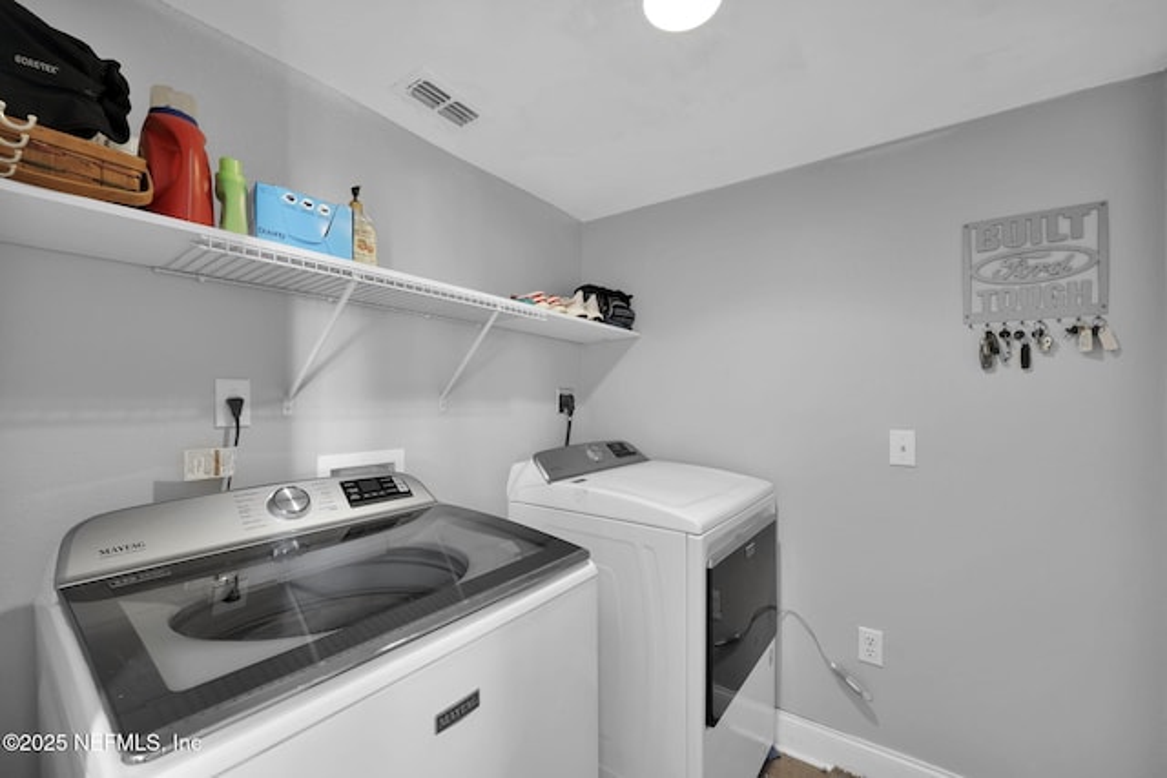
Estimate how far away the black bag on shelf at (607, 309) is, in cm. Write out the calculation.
Edges: (574, 290), (632, 304)
Real span ~ 29.8 cm
Apparent span = sqrt((632 - 574)**2 + (304 - 290)**2) = 60 px
Focal length ~ 480 px
Depth = focal length * real span / apparent span = 480 * 29.8 / 60 = 238.4 cm
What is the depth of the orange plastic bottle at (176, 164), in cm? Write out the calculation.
Edges: (161, 85), (186, 221)
Real span ~ 30.1 cm
Apparent span = sqrt((186 - 161)**2 + (221 - 85)**2) = 138 px
Depth = focal length * real span / apparent span = 480 * 30.1 / 138 = 104.7 cm
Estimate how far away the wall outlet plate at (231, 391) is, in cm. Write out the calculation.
Edges: (229, 378), (229, 427)
Real span ~ 13.6 cm
Apparent span = 427 - 378 = 49 px
Depth = focal length * real span / apparent span = 480 * 13.6 / 49 = 133.2 cm
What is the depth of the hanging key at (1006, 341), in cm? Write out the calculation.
Edges: (1003, 324), (1007, 362)
Real span ~ 13.4 cm
Apparent span = sqrt((1007 - 1003)**2 + (362 - 324)**2) = 38 px
Depth = focal length * real span / apparent span = 480 * 13.4 / 38 = 169.3 cm
